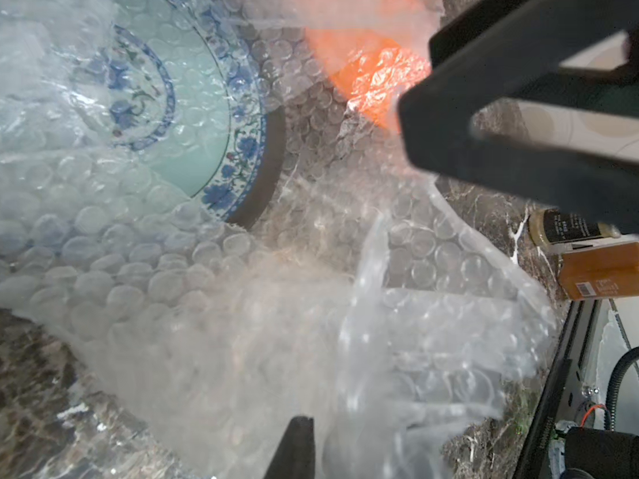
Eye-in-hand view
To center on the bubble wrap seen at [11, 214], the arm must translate left.
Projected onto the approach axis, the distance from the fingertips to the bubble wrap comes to 4.2 cm.
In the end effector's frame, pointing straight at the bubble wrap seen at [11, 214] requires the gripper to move up.
